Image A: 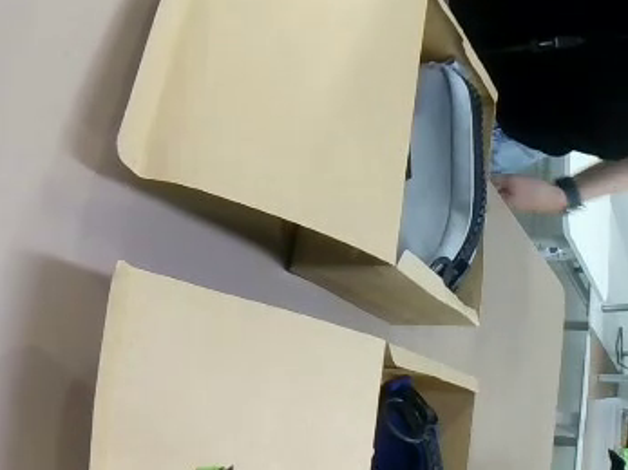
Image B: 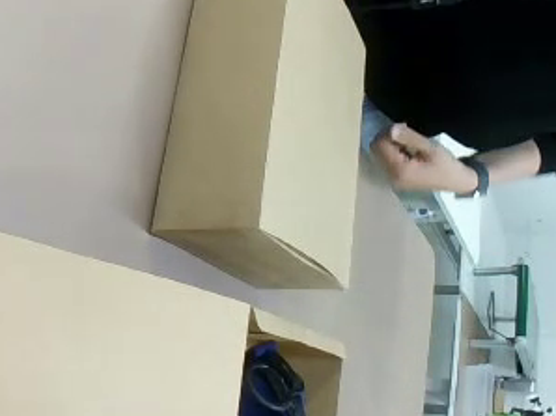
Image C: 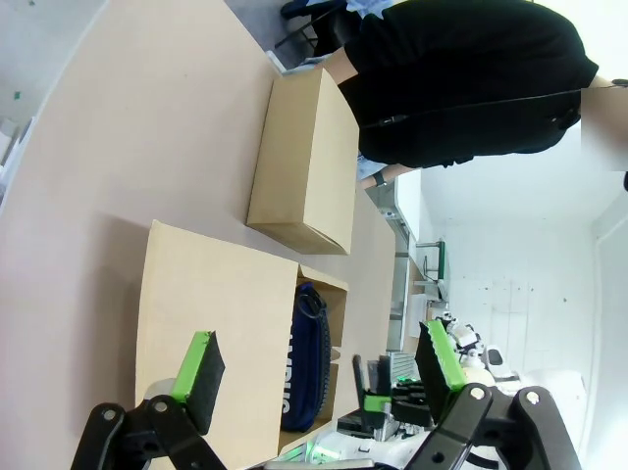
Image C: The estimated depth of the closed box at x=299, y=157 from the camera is four hundred forty-five millimetres.
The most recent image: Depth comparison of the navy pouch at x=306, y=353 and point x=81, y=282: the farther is the navy pouch at x=306, y=353.
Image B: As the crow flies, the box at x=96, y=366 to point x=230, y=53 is two hundred fifty-one millimetres.
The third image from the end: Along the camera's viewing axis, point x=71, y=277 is three hundred nineteen millimetres out.
